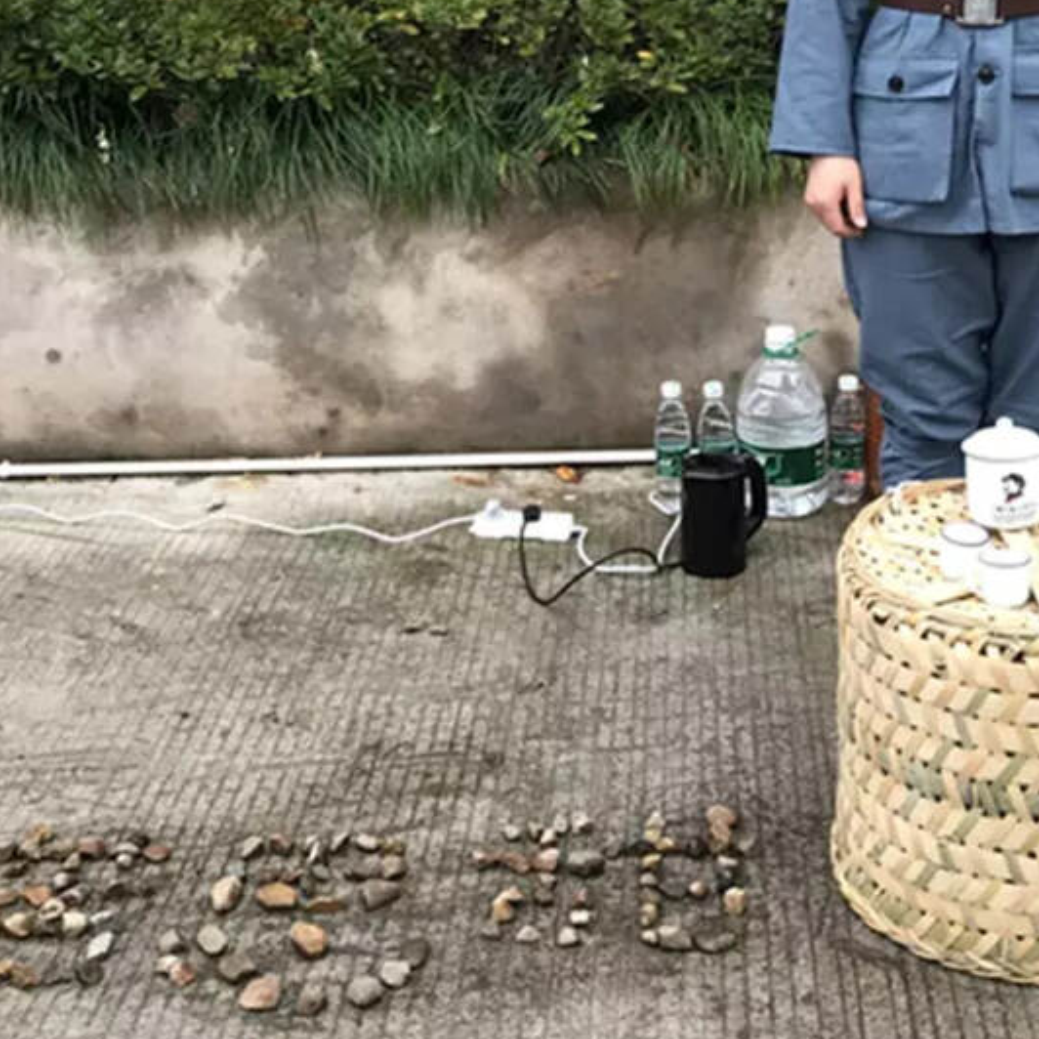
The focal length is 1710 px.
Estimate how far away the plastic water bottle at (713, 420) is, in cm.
381.4
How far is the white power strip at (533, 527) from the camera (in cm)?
367.4
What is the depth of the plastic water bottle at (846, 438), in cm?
379.3
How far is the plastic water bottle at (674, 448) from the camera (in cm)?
382.6
